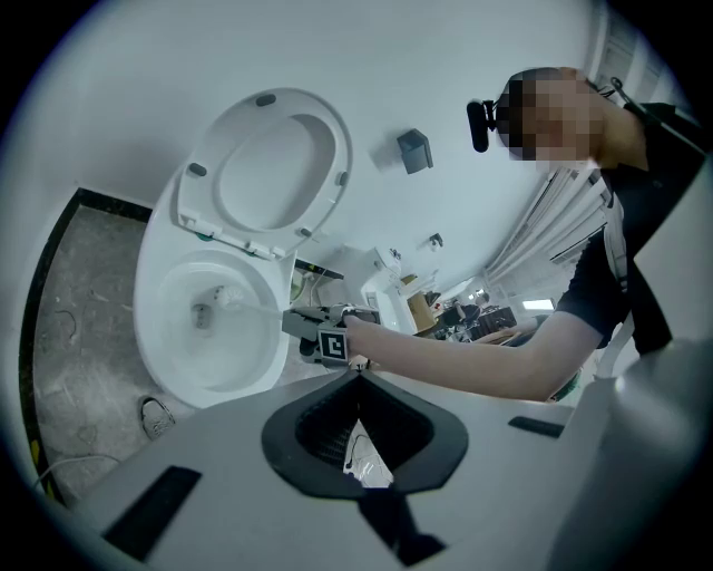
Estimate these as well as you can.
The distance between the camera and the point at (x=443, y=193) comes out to 1.05 m.
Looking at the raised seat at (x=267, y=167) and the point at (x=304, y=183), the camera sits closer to the raised seat at (x=267, y=167).
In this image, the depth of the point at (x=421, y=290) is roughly 2.44 m.
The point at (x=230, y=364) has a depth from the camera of 0.38 m.
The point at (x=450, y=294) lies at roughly 4.87 m from the camera.
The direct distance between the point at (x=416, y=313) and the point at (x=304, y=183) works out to 2.32 m.
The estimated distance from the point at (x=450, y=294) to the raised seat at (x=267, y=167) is 5.62 m.
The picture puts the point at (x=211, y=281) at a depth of 0.42 m.
